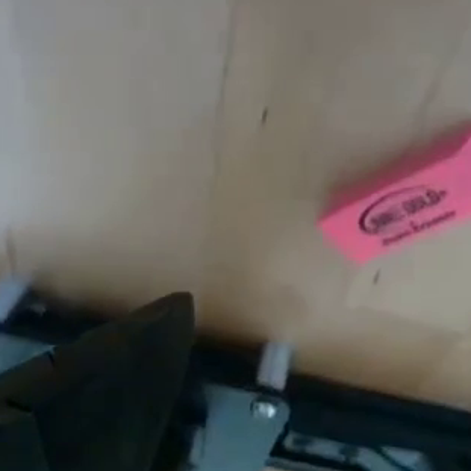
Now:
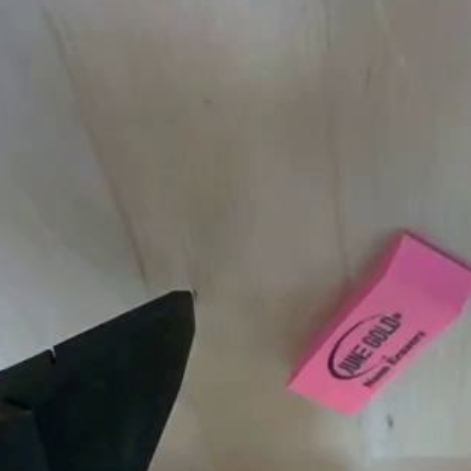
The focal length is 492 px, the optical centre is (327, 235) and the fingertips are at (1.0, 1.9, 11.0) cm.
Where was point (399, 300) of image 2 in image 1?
[451, 180]
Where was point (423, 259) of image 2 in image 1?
out of view
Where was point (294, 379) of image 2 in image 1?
[322, 220]
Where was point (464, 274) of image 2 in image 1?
out of view
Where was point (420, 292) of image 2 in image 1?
out of view
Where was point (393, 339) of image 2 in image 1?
[426, 211]
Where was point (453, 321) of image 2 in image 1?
out of view
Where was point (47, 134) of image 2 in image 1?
out of view
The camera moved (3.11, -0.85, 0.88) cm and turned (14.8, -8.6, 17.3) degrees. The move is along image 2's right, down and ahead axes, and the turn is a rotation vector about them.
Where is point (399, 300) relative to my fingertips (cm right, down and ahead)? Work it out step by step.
Same point in image 1: (451, 180)
Lens distortion: small
With the camera's turn undone = (451, 180) rotated by (-14.8, 8.6, -17.3) degrees = (528, 259)
Shift in x = 528 − 399 = 129 px
Pixels from centre = 528 − 327 = 201 px
Depth = (focal length × move right − pixels from centre × move ahead) ÷ shift = (492 × 3.11 − 201 × 0.88) ÷ 129 = (1530.12 − 176.88) ÷ 129 = 1353.24 ÷ 129 = 10.5 cm
Right of the camera = (x − centre x) × depth ÷ focal length = (399 − 327) × 10.5 ÷ 492 = 1.5 cm
Down from the camera = (y − centre y) × depth ÷ focal length = (300 − 235) × 10.5 ÷ 492 = 1.4 cm
From the fingertips = (right, down, depth) − fingertips = (1.5, 1.4, 10.5) − (1.0, 1.9, 11.0) = (0.5, -0.5, -0.5) cm
Would closing now pinch that exact spot? yes
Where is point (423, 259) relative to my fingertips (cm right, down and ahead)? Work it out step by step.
Same point in image 1: out of view, so can't triangulate
Estimated depth ≈ 10.3 cm
Right of the camera = (x − centre x) × depth ÷ focal length = (423 − 327) × 10.3 ÷ 492 = 2.0 cm
Down from the camera = (y − centre y) × depth ÷ focal length = (259 − 235) × 10.3 ÷ 492 = 0.5 cm
From the fingertips = (right, down, depth) − fingertips = (2.0, 0.5, 10.3) − (1.0, 1.9, 11.0) = (1.0, -1.4, -0.7) cm
Would closing now pinch that exact spot? maybe
